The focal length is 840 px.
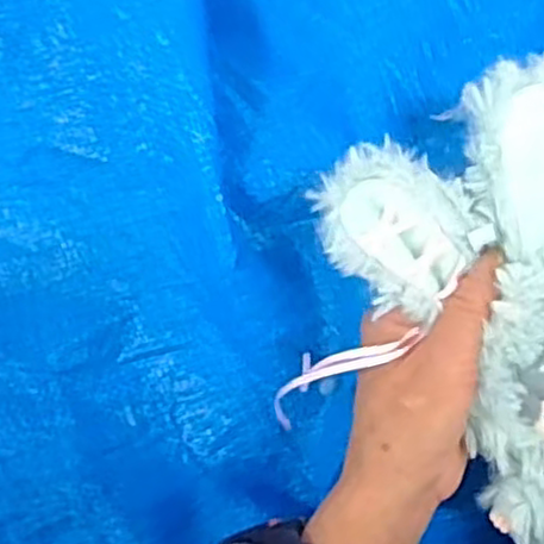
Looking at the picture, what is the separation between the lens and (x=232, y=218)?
420 mm

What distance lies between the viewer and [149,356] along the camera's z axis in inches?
17.94

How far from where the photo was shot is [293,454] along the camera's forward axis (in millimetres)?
465

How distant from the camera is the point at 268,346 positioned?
0.44m

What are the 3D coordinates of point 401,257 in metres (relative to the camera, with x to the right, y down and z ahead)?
(0.054, -0.006, 0.344)

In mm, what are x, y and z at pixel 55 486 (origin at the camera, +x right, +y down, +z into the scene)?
(-99, 101, 413)

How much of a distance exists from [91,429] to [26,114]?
153 mm

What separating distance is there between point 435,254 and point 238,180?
0.12 meters

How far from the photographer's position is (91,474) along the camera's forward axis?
0.42m

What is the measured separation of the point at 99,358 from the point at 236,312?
72 mm

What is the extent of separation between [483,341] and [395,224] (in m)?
0.06

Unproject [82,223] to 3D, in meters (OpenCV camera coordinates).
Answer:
(-0.091, -0.023, 0.442)

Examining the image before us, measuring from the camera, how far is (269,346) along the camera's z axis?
17.22 inches

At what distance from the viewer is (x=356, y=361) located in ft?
1.16

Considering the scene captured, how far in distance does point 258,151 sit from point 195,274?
0.233 feet

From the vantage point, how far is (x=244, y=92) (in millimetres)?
442

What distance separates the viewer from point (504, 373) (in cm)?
32.8
